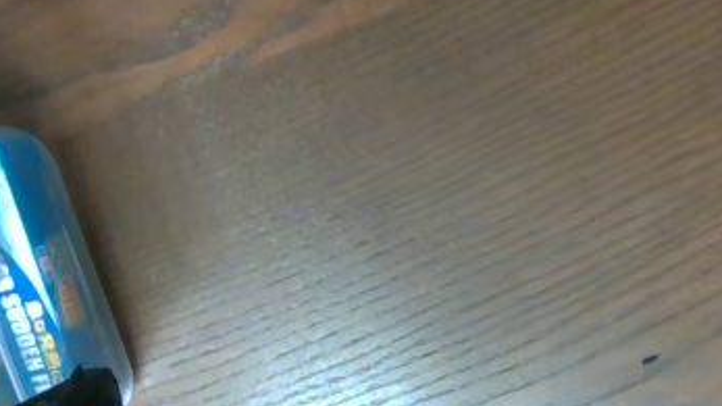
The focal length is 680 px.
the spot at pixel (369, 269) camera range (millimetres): 253
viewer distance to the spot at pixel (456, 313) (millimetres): 252
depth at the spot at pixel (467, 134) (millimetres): 241
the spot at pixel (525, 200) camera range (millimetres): 243
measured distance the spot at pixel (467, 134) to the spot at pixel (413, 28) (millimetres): 42
